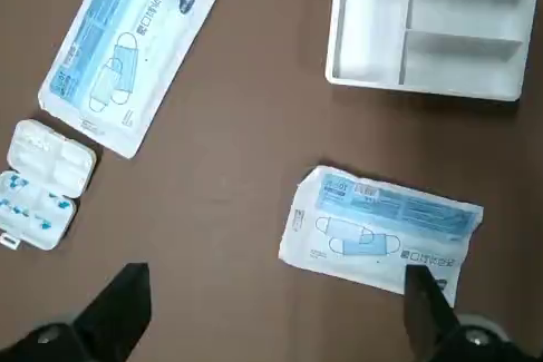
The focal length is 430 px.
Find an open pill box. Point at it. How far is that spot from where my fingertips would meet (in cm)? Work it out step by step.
Where the fingertips would meet: pixel (280, 271), depth ~ 15.6 cm
Open pill box: pixel (28, 212), depth ~ 59.0 cm
Forward = object depth - fingertip depth = 59.0 - 15.6 = 43.4 cm
Right of the fingertips ~ -36.9 cm
Down from the fingertips ~ 6.1 cm
Straight-line distance = sqrt(forward**2 + right**2 + down**2) = sqrt(43.4**2 + (-36.9)**2 + 6.1**2) = 57.3 cm
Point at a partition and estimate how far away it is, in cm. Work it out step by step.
Position in the image: (429, 29)
Opposite edges: (331, 21), (528, 41)
Apparent span = sqrt((528 - 331)**2 + (41 - 21)**2) = 198 px
Real span ~ 23.8 cm
Distance = focal length * real span / apparent span = 430 * 23.8 / 198 = 51.7 cm
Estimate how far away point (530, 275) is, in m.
0.577
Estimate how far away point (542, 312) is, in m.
0.583
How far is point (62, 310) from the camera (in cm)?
61.5
